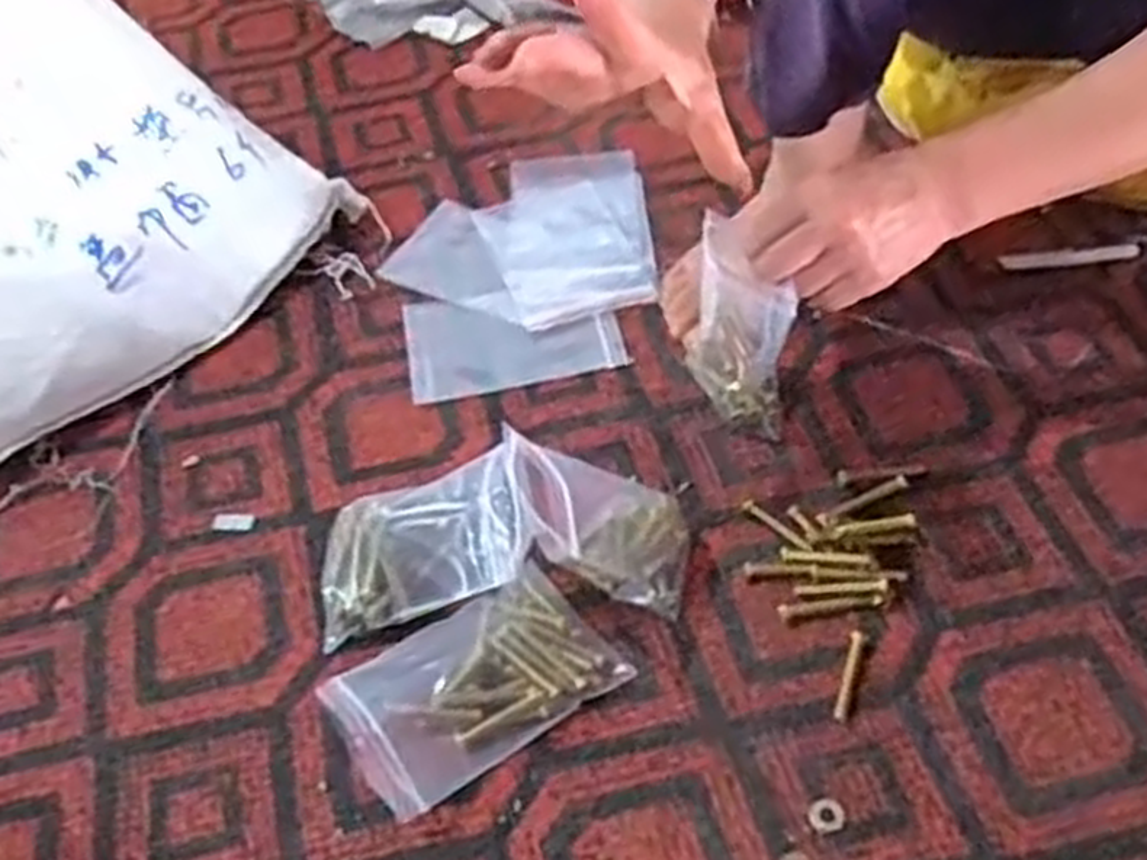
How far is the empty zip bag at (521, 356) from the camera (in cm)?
83.1
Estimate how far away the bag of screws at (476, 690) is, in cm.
63.8
